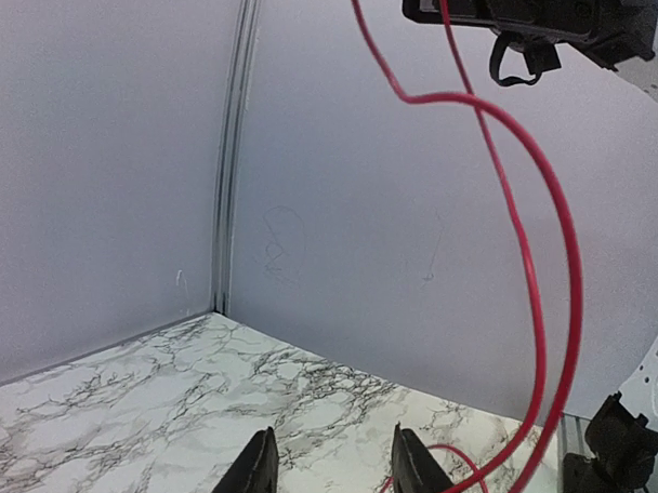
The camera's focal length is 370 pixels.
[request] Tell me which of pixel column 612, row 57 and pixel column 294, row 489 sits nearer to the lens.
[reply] pixel column 612, row 57
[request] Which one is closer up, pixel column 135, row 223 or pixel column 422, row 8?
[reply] pixel column 422, row 8
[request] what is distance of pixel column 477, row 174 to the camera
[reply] approx. 52.4 cm
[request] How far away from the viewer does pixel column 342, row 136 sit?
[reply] approx. 62.7 cm
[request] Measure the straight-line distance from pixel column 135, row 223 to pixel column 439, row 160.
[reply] approx. 52.8 cm
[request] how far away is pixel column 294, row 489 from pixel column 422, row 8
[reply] approx. 43.1 cm
